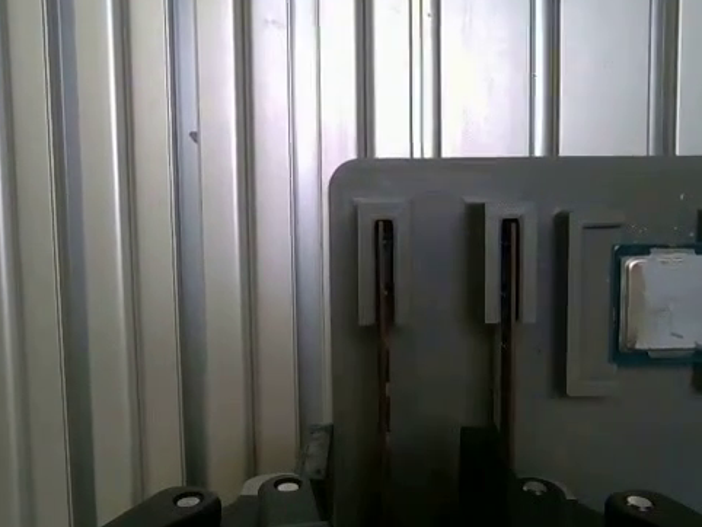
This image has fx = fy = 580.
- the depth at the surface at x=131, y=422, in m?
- 0.196 meters.
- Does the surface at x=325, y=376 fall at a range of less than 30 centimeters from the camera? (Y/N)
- Y.
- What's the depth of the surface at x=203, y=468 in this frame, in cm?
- 19.8 centimeters.
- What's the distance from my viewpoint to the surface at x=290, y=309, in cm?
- 19.3 centimeters.
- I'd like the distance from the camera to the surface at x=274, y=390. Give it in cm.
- 19.5 centimeters.
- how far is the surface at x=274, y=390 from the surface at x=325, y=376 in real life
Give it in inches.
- 0.7 inches.
